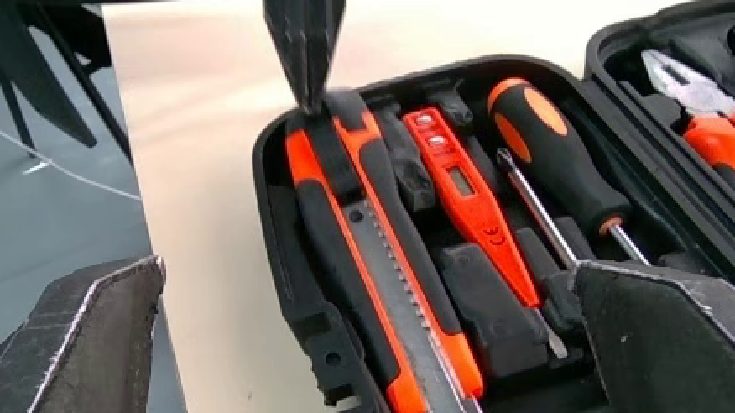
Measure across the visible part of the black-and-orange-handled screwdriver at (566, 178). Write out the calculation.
Real span ≈ 1.9 cm
Endpoints: (551, 194), (589, 158)
Span in the image = √((589 − 551)² + (194 − 158)²) = 52 px
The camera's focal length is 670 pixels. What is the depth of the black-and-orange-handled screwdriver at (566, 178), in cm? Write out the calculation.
Distance = focal length × real span / span in the image = 670 × 1.9 / 52 = 24.5 cm
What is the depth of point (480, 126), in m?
0.285
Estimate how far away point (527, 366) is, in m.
0.206
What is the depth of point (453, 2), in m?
0.373
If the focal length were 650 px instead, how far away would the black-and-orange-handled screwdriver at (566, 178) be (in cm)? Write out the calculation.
Distance = focal length × real span / span in the image = 650 × 1.9 / 52 = 23.8 cm
